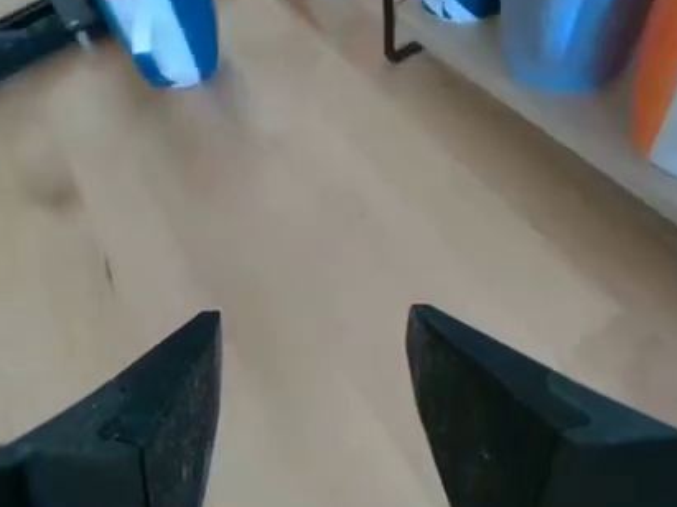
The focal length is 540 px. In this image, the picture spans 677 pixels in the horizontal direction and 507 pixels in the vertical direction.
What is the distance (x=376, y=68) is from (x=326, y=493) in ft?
1.018

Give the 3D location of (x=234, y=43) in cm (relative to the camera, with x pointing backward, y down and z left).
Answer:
(-46.8, -18.8, 9.3)

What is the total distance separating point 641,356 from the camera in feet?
0.959

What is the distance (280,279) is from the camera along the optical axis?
0.337 metres

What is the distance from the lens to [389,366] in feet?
0.988

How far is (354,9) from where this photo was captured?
47.2cm

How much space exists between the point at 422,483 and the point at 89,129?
37.1 centimetres

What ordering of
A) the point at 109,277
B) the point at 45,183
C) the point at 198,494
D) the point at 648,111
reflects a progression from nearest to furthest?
the point at 198,494
the point at 648,111
the point at 109,277
the point at 45,183

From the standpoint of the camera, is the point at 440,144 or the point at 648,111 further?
the point at 440,144

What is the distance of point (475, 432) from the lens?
84mm

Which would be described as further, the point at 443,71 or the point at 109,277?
the point at 443,71

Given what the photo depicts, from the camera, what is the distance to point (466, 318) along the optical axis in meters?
0.311

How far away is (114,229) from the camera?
0.373 metres

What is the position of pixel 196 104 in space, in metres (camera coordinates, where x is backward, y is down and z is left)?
(-0.432, -0.124, 0.118)

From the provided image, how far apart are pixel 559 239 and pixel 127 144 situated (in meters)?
0.321

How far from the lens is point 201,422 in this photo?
0.269ft

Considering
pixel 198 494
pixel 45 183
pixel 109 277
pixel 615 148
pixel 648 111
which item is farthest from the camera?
pixel 45 183

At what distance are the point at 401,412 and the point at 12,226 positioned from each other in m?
0.318

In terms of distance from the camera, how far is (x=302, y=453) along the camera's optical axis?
280mm

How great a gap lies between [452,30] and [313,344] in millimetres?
228

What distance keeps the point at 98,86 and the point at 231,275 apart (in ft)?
0.836

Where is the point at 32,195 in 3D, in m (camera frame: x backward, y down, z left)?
(-0.401, -0.047, 0.246)

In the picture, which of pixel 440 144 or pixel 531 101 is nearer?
pixel 531 101
